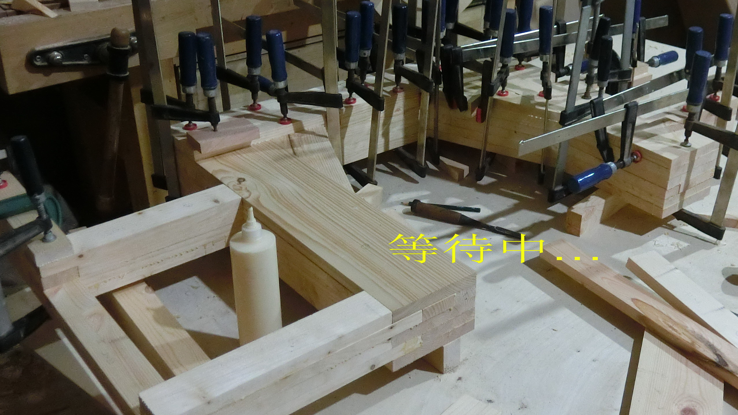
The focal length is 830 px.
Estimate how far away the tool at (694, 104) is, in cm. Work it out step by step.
Opposite edges: (703, 50), (687, 145)
Real size parallel to the image plane ≈ 16.9 cm
Size in the image = √((703 - 687)² + (145 - 50)²) = 96 px
Depth = focal length × real size / size in the image = 830 × 16.9 / 96 = 146.1 cm
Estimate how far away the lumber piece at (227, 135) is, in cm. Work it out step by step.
Opposite edges: (190, 147), (258, 126)
Real size parallel to the image plane ≈ 13.4 cm
Size in the image = √((258 - 190)² + (147 - 126)²) = 71 px
Depth = focal length × real size / size in the image = 830 × 13.4 / 71 = 156.6 cm
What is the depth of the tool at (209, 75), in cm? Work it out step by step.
Opposite edges: (205, 32), (215, 129)
Real size parallel to the image plane ≈ 16.6 cm
Size in the image = √((215 - 205)² + (129 - 32)²) = 98 px
Depth = focal length × real size / size in the image = 830 × 16.6 / 98 = 140.6 cm
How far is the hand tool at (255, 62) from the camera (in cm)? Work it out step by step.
Opposite edges: (253, 14), (255, 111)
Real size parallel to the image plane ≈ 19.9 cm
Size in the image = √((255 - 253)² + (111 - 14)²) = 97 px
Depth = focal length × real size / size in the image = 830 × 19.9 / 97 = 170.3 cm
